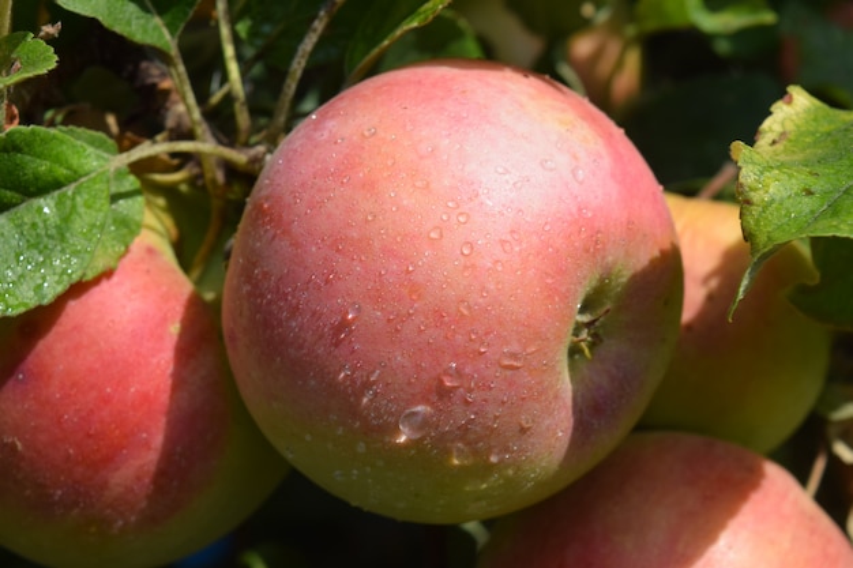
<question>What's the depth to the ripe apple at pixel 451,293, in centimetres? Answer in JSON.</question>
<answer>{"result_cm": 25.0}</answer>
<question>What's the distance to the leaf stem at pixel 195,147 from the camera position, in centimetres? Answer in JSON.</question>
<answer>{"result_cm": 27.7}</answer>
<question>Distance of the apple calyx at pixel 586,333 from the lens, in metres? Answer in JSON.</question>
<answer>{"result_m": 0.273}</answer>
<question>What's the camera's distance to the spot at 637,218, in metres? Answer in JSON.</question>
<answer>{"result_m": 0.269}</answer>
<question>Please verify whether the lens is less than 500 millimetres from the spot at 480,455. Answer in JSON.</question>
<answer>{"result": true}</answer>
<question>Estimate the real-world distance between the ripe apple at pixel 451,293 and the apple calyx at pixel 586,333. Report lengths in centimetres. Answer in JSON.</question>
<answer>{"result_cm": 3.3}</answer>
